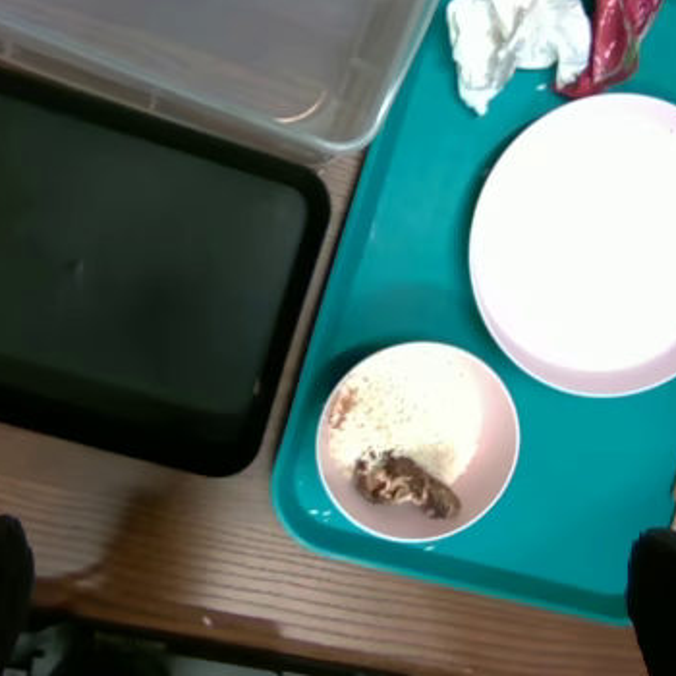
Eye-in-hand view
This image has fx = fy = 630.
Measured sideways from the fingers, the position of the black tray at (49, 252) is 16.8 centimeters to the left.
Relative to the end effector, the bowl at (396, 522) falls on the right.
The z-distance from the camera to the plate at (611, 248) is 40.4 centimeters.
I need to move sideways to line up with the plate at (611, 248), and the move is 18.0 centimeters to the right.
